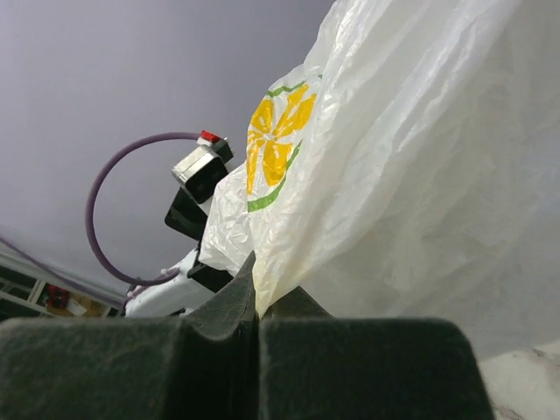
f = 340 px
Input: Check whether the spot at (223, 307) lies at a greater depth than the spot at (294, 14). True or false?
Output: False
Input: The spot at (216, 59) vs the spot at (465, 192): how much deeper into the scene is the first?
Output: 54.6 centimetres
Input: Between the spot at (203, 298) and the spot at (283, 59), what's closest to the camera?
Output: The spot at (203, 298)
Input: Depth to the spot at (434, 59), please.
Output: 9.9 centimetres
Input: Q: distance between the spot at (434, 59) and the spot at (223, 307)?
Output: 9.1 centimetres
